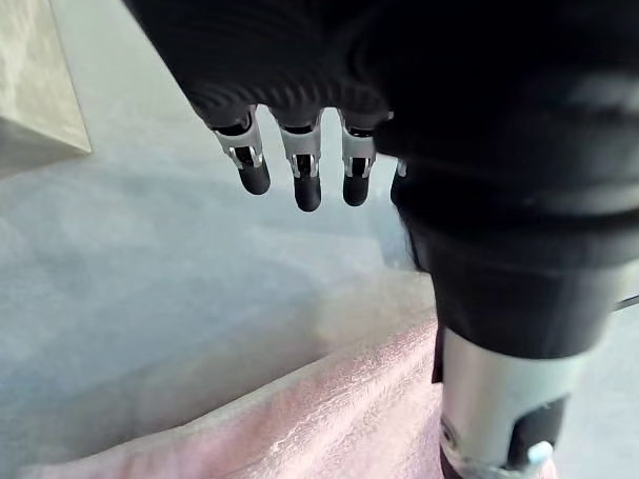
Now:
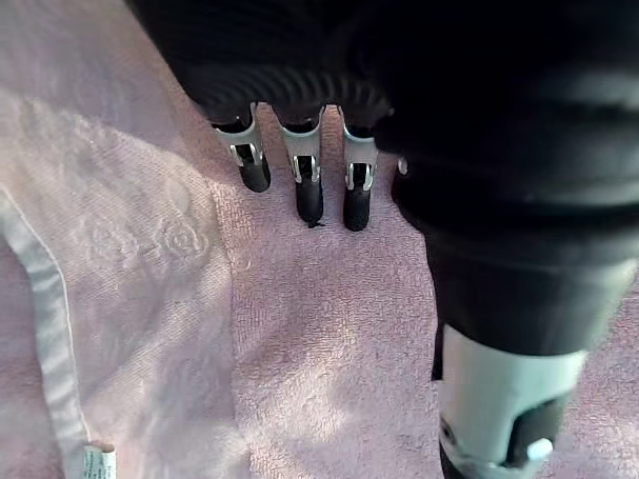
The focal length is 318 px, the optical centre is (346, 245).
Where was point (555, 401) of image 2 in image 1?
on the gripper
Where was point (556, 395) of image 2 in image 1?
on the gripper
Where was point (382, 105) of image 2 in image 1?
on the gripper
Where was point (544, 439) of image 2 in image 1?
on the gripper
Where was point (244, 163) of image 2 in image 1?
on the gripper
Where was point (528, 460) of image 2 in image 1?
on the gripper
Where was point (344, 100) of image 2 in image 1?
on the gripper
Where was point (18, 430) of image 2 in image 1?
out of view
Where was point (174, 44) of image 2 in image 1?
on the gripper
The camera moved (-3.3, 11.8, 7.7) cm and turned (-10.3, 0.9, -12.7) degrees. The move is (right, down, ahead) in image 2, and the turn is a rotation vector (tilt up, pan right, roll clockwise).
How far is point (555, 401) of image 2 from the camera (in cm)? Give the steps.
Match in image 1: it moves with the camera, so can't triangulate
Depth ≈ 6.5 cm
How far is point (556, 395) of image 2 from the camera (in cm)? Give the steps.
Match in image 1: it moves with the camera, so can't triangulate
Depth ≈ 6.4 cm
